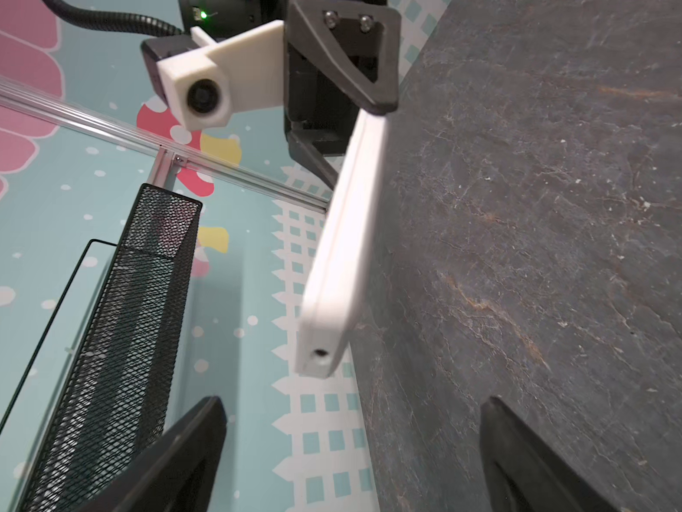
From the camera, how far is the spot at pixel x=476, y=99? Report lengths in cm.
45.1 cm
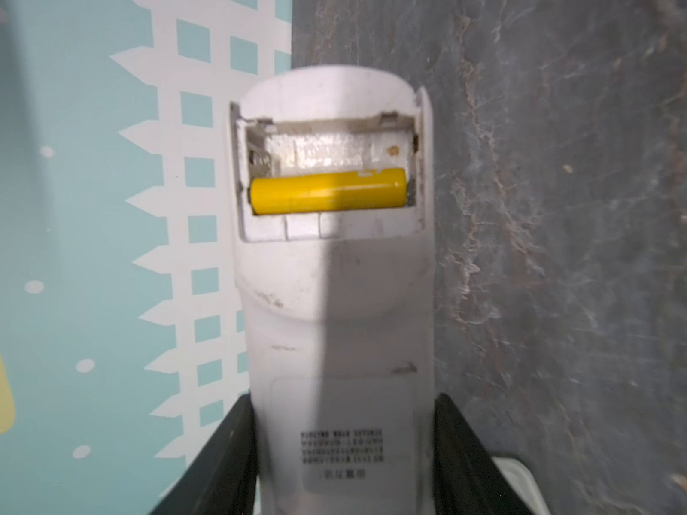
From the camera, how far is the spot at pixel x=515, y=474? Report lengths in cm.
15.2 cm
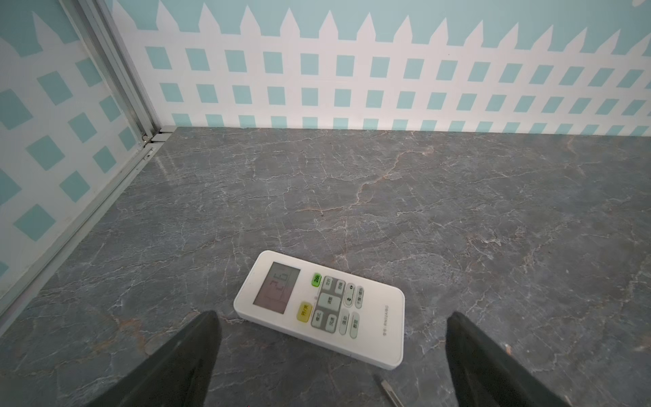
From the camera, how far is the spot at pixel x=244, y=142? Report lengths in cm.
36.8 cm
